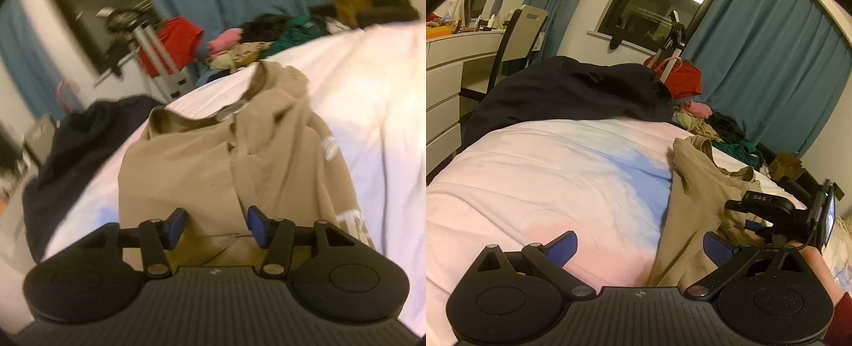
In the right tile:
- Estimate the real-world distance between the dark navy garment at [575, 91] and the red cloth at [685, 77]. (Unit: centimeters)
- 97 centimeters
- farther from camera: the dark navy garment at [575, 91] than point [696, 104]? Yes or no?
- No
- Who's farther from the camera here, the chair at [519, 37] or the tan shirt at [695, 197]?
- The chair
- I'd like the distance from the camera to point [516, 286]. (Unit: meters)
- 0.05 meters
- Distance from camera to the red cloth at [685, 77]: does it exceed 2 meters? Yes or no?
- No
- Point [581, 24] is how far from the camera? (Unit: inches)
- 48 inches
